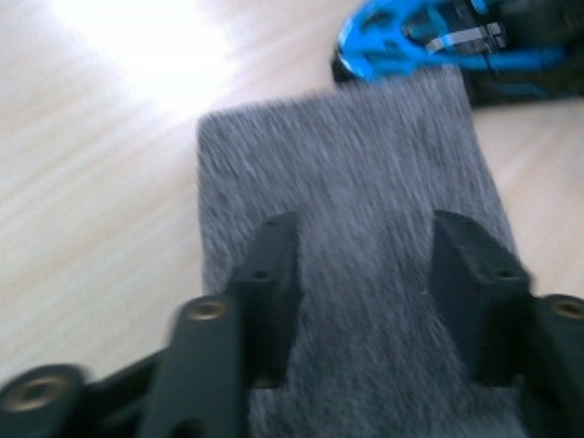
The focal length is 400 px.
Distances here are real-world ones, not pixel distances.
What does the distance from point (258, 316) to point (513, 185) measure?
0.434ft

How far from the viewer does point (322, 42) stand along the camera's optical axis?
0.211 m

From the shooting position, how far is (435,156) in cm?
14.3

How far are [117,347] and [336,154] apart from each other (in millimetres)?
100

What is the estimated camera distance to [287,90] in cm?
19.4

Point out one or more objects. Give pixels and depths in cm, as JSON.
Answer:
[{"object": "grey sock", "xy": [344, 183], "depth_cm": 13.4}]

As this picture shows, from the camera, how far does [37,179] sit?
17.7 centimetres

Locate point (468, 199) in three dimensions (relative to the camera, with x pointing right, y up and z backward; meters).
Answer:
(0.061, 0.007, -0.131)

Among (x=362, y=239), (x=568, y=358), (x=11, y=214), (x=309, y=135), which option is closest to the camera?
(x=568, y=358)

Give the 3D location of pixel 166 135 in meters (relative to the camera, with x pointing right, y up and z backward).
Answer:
(-0.056, 0.038, -0.185)

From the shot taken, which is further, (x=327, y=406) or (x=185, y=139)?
(x=185, y=139)

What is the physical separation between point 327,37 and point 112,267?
0.512 feet

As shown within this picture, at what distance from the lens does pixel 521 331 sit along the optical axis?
2.62 inches

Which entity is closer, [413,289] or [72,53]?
[413,289]

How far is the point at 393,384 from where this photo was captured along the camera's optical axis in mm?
95

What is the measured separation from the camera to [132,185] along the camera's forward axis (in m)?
0.172

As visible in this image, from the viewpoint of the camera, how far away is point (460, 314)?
7.5 centimetres

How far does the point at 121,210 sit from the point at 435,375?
13.2 cm
